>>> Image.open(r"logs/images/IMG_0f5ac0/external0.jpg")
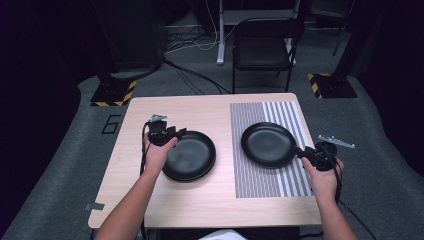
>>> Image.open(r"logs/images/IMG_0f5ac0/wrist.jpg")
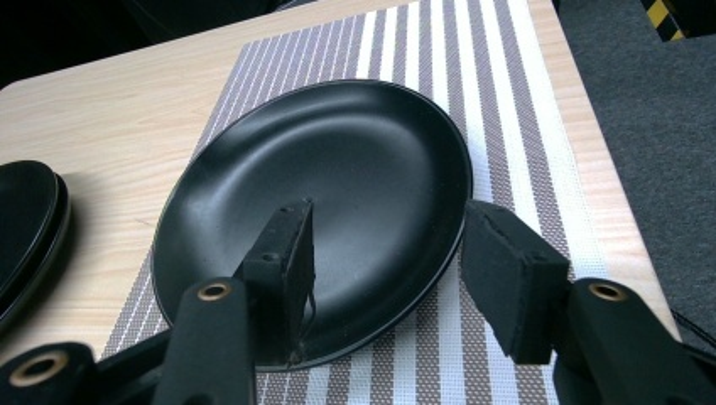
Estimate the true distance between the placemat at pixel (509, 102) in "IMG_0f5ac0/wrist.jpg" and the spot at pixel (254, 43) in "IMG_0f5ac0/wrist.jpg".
31 cm
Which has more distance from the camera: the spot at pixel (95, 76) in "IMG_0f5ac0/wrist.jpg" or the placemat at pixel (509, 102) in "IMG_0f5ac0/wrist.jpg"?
The spot at pixel (95, 76) in "IMG_0f5ac0/wrist.jpg"
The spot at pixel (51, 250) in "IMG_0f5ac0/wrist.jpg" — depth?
28 cm
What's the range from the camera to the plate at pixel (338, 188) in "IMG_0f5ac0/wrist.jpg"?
26 cm
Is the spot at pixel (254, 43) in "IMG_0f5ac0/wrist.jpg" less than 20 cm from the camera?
No
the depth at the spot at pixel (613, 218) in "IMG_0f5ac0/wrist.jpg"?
19 cm
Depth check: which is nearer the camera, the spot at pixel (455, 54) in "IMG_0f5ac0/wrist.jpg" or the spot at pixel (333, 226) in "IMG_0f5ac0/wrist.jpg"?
The spot at pixel (333, 226) in "IMG_0f5ac0/wrist.jpg"
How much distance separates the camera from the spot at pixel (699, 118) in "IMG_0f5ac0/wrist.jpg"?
94 cm
